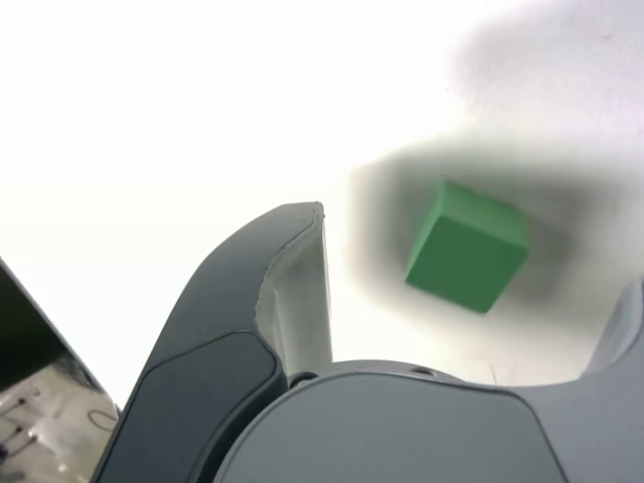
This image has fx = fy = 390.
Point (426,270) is 0.039 m above the table.
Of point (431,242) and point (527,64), point (431,242) is higher.
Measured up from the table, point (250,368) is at 0.151 m.
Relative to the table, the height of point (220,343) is 0.147 m.
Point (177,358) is 0.152 m above the table.
